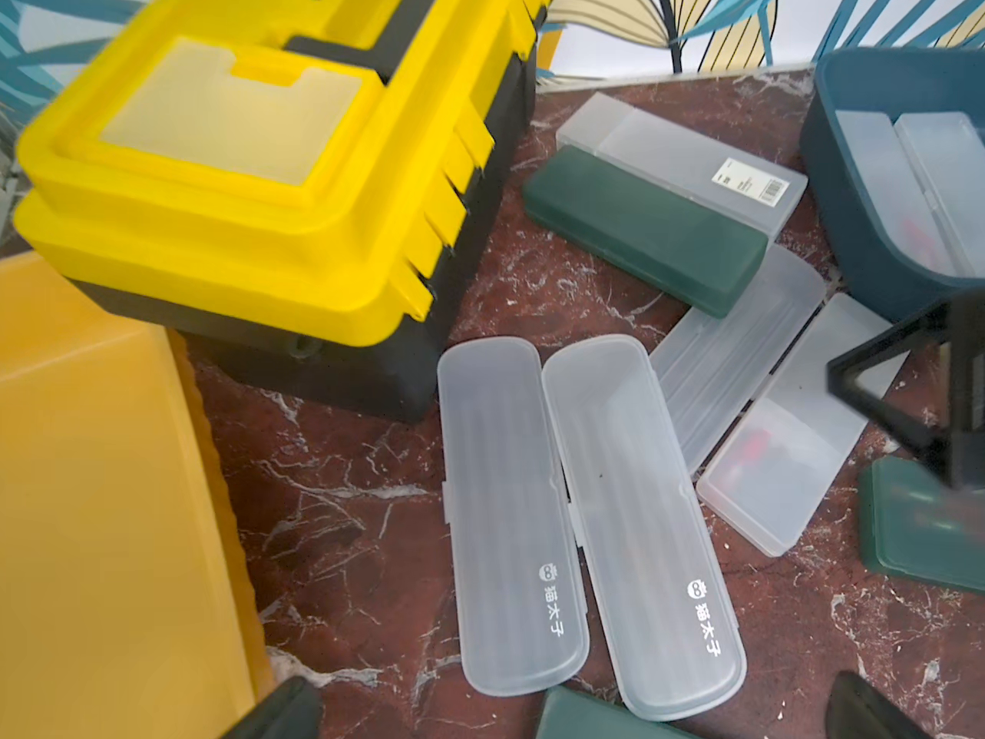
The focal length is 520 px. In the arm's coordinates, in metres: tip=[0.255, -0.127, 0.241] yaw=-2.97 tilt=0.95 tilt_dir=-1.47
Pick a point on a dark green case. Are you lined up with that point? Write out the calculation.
Dark green case: pixel (691, 252)
Where the gripper would land, going straight down: (530, 690)
Gap right in the image ≈ 0.111 m
Gap up in the image ≈ 0.276 m
Image right, in the arm's axes = (cos(yaw), sin(yaw)) = (cos(-2.97), sin(-2.97)) = (-0.985, -0.171)
Image up, in the arm's axes = (-sin(yaw), cos(yaw)) = (0.171, -0.985)
Move = gap right · image right + gap up · image up = 0.111 · (-0.985, -0.171) + 0.276 · (0.171, -0.985) = (-0.062, -0.291) m
Target = tip + move = (0.255, -0.127) + (-0.062, -0.291) = (0.193, -0.418) m
Length of the move = √((-0.062)² + (-0.291)²) = 0.298 m
Lined up (within 0.02 m)? 0.298 ≥ 0.02, so no
